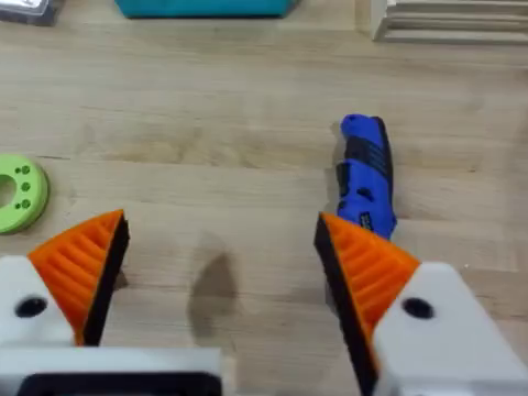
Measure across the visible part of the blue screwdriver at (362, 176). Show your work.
True span ≈ 5.3 cm
Endpoints: (337, 176), (393, 176)
Span in pixels = 393 - 337 = 56 px
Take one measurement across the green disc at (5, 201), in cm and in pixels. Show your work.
True span ≈ 8.8 cm
Endpoints: (5, 154), (5, 232)
Span in pixels = 232 - 154 = 78 px
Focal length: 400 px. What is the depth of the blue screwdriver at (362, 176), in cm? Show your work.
Distance = focal length × true span / span in pixels = 400 × 5.3 / 56 = 37.9 cm
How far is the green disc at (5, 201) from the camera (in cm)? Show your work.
Distance = focal length × true span / span in pixels = 400 × 8.8 / 78 = 45.1 cm
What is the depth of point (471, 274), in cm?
39.3
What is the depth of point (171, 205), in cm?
43.4
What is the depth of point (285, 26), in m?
0.495
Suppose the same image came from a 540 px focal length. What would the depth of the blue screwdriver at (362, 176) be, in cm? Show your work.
Distance = focal length × true span / span in pixels = 540 × 5.3 / 56 = 51.1 cm
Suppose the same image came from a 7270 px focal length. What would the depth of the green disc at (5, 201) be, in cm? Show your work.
Distance = focal length × true span / span in pixels = 7270 × 8.8 / 78 = 820.2 cm
